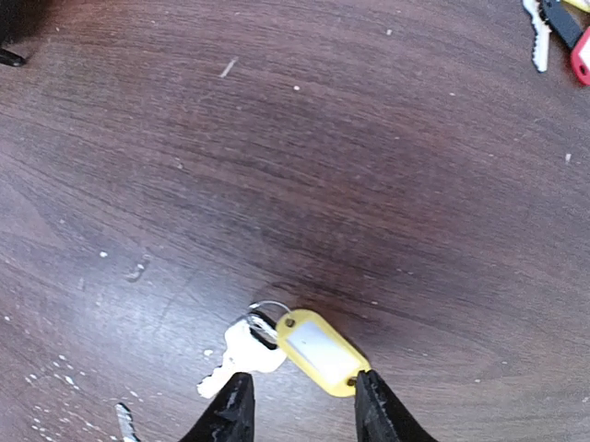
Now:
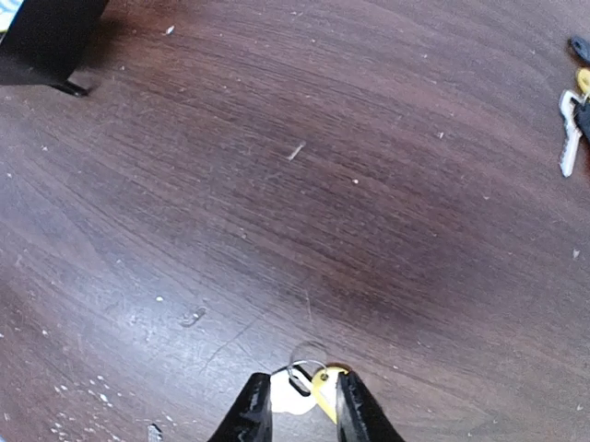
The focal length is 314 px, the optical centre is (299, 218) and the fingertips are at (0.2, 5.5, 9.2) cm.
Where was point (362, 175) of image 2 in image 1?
[304, 81]
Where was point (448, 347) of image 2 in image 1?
[435, 272]
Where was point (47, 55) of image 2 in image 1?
out of view
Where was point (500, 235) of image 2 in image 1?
[476, 135]
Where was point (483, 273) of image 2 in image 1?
[464, 180]
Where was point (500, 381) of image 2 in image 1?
[503, 312]
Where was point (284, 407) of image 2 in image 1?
[250, 365]
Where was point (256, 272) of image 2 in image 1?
[197, 204]
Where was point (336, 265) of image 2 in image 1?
[286, 183]
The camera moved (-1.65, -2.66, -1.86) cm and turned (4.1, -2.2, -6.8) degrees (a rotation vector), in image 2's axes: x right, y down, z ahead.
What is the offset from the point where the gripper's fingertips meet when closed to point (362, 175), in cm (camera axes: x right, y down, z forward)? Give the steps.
In image 1: (304, 81)
Lens distortion: too large to triangulate
Depth by eye ≈ 14.1 cm
Right of the camera = (x - centre x) × depth / focal length = (362 - 299) × 14.1 / 314 = 2.8 cm
Down from the camera = (y - centre y) × depth / focal length = (175 - 218) × 14.1 / 314 = -1.9 cm
From the fingertips = (right, down, depth) - fingertips = (2.8, -1.9, 14.1) - (0.2, 5.5, 9.2) = (2.6, -7.4, 4.9) cm
If I closed now, would that point be between the fingertips? no
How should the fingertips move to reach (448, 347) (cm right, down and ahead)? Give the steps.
In image 1: (435, 272)
Lens distortion: too large to triangulate
Depth by eye ≈ 13.7 cm
Right of the camera ≈ 7.5 cm
Down from the camera ≈ 6.6 cm
From the fingertips = (right, down, depth) - fingertips = (7.5, 6.6, 13.7) - (0.2, 5.5, 9.2) = (7.3, 1.1, 4.5) cm
If I closed now, would that point be between the fingertips? no
